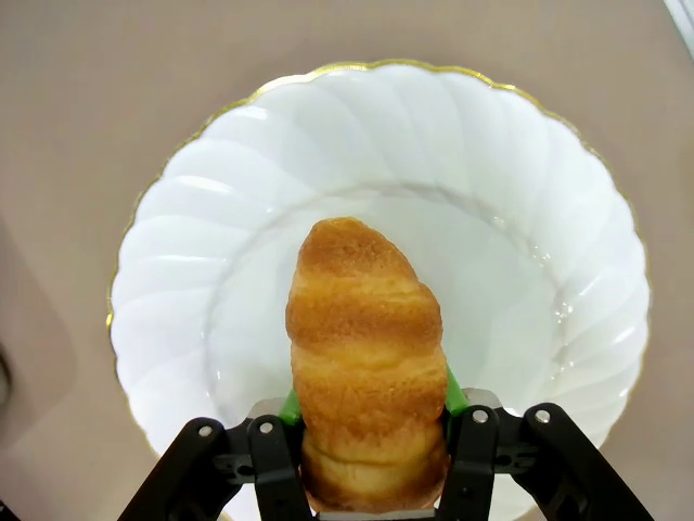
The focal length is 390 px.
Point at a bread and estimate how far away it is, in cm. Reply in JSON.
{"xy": [368, 338], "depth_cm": 10.3}
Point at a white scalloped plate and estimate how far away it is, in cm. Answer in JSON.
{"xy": [521, 195], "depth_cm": 12.3}
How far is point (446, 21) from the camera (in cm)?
11.9
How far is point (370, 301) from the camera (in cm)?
10.5
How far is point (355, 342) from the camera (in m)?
0.103
